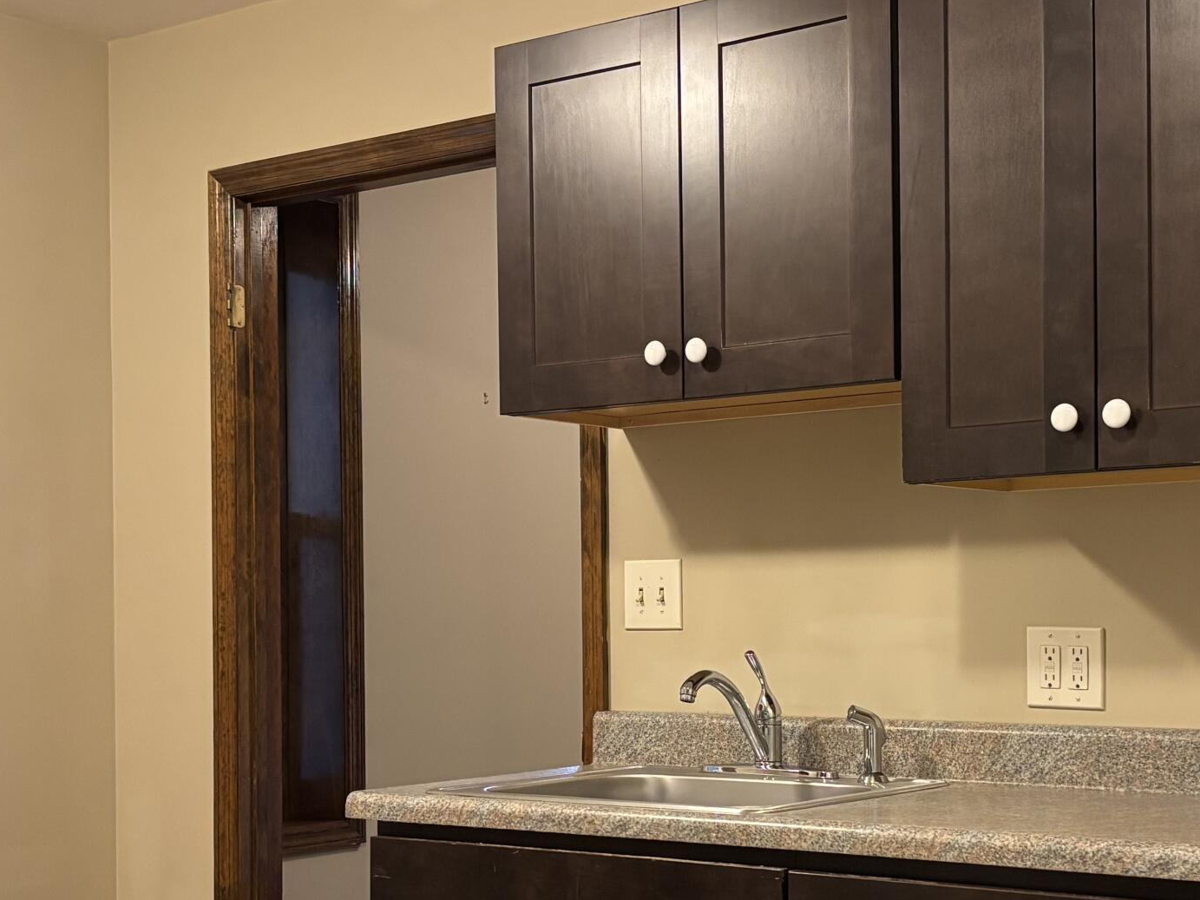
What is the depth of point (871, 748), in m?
3.032
